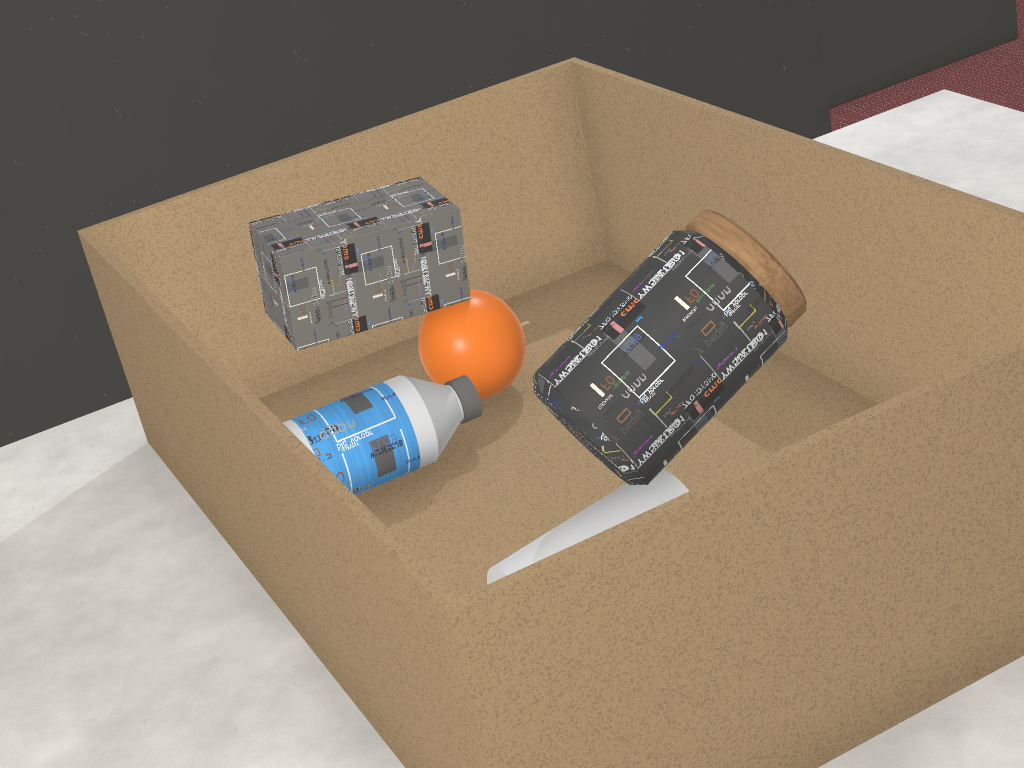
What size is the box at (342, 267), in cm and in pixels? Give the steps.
Physical size ≈ 14.1 cm
Endpoints: (261, 289), (462, 235)
Size in pixels = √((462 − 261)² + (289 − 235)²) = 208 px
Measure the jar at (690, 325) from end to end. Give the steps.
Physical size ≈ 13.6 cm
Endpoints: (579, 441), (765, 248)
Size in pixels = √((765 − 579)² + (441 − 248)²) = 268 px
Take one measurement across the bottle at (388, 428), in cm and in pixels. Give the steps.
Physical size ≈ 6.2 cm
Endpoints: (371, 386), (407, 473)
Size in pixels = √((407 − 371)² + (473 − 386)²) = 94 px
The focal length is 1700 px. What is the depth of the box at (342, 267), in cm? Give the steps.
Depth = focal length × physical size ÷ size in pixels = 1700 × 14.1 ÷ 208 = 115.2 cm
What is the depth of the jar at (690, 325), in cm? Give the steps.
Depth = focal length × physical size ÷ size in pixels = 1700 × 13.6 ÷ 268 = 86.3 cm
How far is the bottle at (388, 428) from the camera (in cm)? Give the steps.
Depth = focal length × physical size ÷ size in pixels = 1700 × 6.2 ÷ 94 = 112.1 cm
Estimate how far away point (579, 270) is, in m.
1.365
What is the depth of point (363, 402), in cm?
109.4
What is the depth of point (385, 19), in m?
1.532
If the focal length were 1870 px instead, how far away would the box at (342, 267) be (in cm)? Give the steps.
Depth = focal length × physical size ÷ size in pixels = 1870 × 14.1 ÷ 208 = 126.8 cm
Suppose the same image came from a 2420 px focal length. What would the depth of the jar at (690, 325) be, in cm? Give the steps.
Depth = focal length × physical size ÷ size in pixels = 2420 × 13.6 ÷ 268 = 122.8 cm
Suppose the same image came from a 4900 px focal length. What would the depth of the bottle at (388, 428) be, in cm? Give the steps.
Depth = focal length × physical size ÷ size in pixels = 4900 × 6.2 ÷ 94 = 323.2 cm
